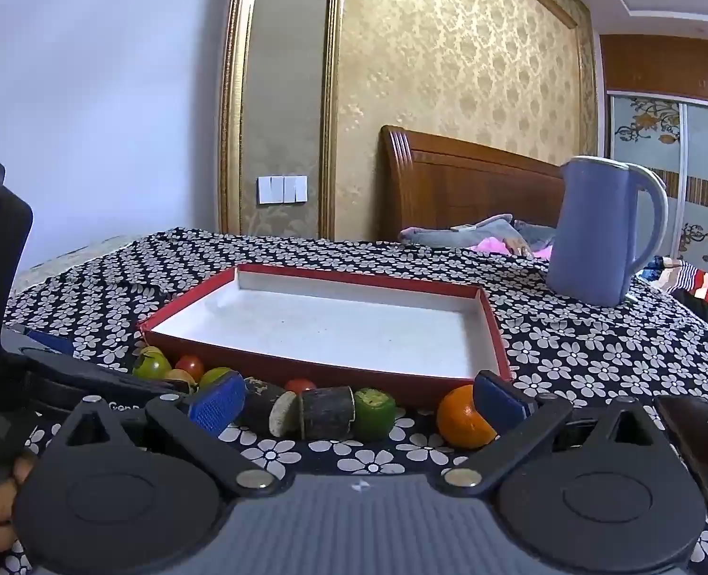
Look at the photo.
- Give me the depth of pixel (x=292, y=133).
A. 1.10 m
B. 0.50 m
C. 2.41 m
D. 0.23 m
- A. 1.10 m
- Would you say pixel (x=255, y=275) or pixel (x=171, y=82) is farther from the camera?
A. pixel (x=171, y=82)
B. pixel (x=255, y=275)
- A. pixel (x=171, y=82)
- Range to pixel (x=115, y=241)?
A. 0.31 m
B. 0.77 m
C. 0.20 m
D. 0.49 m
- B. 0.77 m
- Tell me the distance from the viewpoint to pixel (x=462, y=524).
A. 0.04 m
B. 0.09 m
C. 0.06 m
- A. 0.04 m
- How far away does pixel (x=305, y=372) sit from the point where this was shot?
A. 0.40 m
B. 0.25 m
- B. 0.25 m
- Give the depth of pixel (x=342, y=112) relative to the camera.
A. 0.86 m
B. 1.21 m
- B. 1.21 m
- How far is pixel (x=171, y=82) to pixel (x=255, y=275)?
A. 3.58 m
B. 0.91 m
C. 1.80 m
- B. 0.91 m
